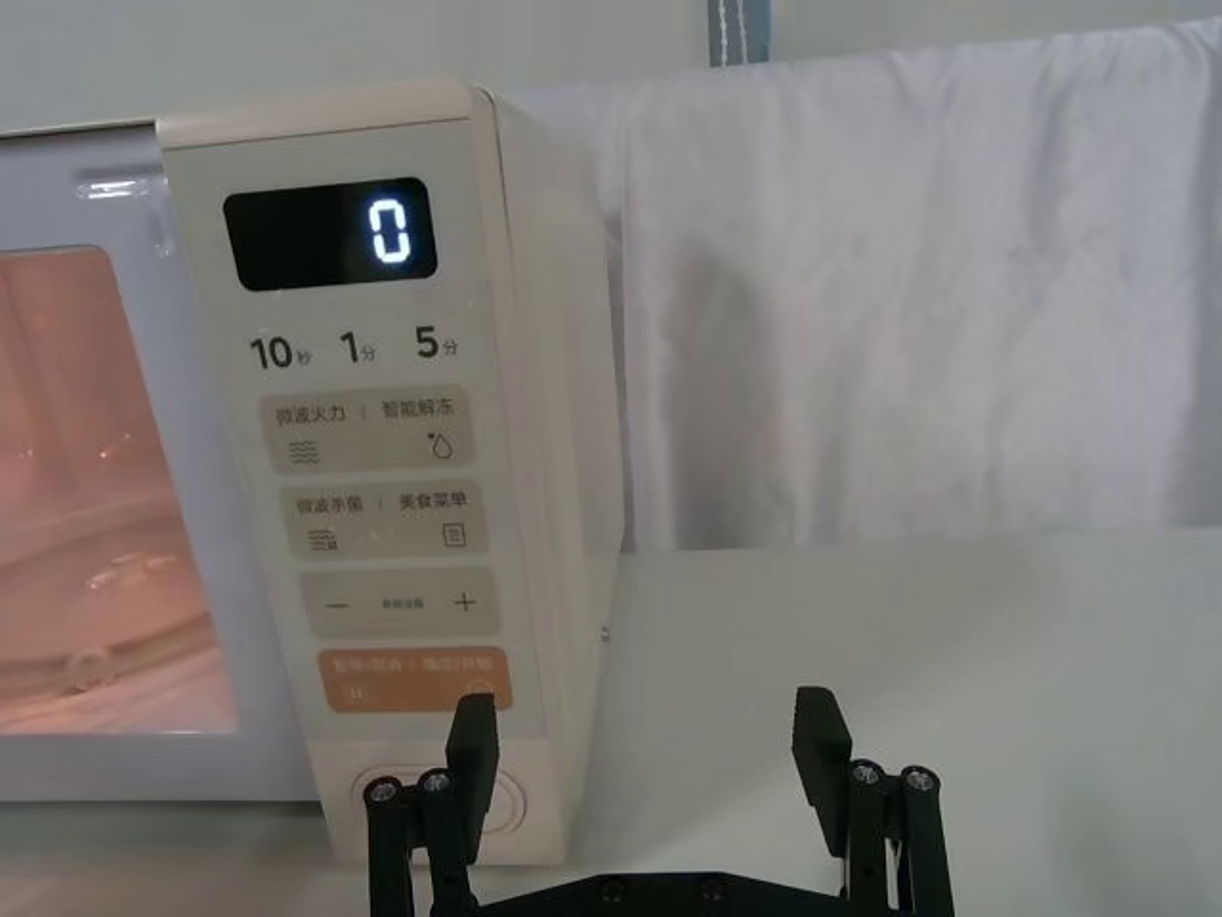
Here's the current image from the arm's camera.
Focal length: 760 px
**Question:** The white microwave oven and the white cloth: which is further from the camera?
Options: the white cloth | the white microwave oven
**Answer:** the white cloth

